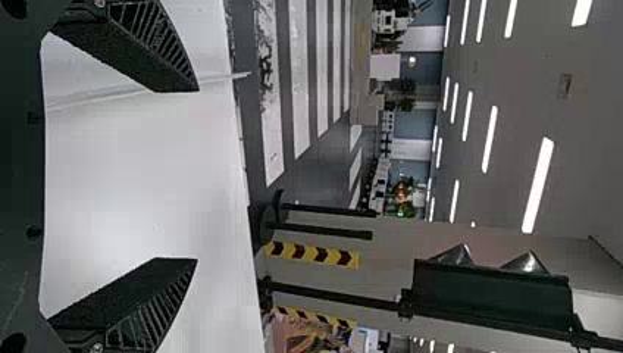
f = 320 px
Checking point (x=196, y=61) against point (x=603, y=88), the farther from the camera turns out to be point (x=603, y=88).
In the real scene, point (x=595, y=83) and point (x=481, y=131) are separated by 3.85 m, point to point.
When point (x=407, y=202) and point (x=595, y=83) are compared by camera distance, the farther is point (x=407, y=202).
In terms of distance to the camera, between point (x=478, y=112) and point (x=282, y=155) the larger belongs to point (x=478, y=112).
